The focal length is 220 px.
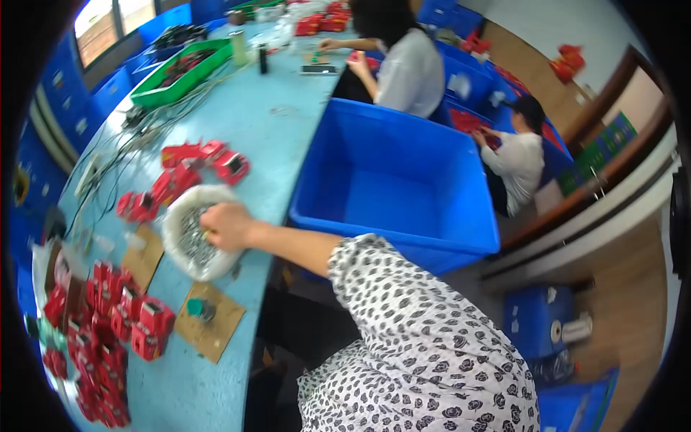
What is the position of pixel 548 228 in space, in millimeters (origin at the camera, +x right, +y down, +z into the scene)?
(961, 22, 746)

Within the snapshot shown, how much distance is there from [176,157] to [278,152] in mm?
278

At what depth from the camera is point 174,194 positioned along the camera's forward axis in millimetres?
396

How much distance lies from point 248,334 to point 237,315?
4.0 cm

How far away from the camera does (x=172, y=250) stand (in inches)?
12.94

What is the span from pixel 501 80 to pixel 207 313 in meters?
2.601

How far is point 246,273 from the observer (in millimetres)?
379

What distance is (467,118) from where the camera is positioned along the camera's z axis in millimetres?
1416

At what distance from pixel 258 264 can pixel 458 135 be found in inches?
31.11

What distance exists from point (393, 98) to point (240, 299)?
2.561 ft

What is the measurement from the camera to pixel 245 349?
0.322 m

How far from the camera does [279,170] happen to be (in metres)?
0.491

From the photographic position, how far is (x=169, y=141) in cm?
49.3

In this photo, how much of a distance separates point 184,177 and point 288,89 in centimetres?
45.8

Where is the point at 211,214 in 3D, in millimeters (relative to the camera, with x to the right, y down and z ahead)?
(-256, -16, 354)

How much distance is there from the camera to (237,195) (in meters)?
0.447

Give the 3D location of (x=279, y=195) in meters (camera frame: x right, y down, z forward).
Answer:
(-0.152, -0.060, 0.465)

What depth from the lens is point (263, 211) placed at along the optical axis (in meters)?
0.443
